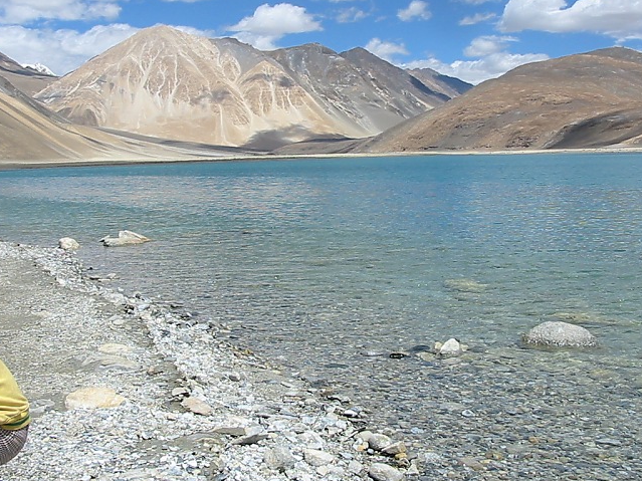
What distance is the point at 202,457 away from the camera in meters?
6.48

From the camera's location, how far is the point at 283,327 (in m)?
12.2

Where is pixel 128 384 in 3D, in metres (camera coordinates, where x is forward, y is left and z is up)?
(8.64, 2.37, -1.77)

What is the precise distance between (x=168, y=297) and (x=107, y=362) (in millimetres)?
5367

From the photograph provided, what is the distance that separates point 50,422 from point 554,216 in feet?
84.2

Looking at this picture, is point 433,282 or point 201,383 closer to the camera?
point 201,383

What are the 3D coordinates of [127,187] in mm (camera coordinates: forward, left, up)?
(60110, 16695, 4580)

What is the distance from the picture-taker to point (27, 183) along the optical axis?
68049 millimetres

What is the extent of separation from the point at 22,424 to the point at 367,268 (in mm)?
13585

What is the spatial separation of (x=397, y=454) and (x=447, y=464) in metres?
0.50

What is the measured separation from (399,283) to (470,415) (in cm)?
793

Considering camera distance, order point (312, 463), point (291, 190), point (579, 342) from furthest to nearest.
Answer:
point (291, 190)
point (579, 342)
point (312, 463)

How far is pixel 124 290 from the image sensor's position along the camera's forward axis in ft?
50.6

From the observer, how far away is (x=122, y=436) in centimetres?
687

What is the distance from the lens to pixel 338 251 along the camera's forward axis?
2104 cm

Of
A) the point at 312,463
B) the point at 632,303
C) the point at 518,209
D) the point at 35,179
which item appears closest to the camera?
the point at 312,463

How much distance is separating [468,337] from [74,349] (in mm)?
6117

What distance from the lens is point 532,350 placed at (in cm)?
1070

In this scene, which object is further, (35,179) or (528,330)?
(35,179)

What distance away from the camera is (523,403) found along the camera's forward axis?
28.4 feet

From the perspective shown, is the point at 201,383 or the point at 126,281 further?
the point at 126,281

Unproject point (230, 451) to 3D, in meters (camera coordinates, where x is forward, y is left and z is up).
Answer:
(6.71, 0.86, -2.01)

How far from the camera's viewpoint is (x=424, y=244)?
22.3 metres
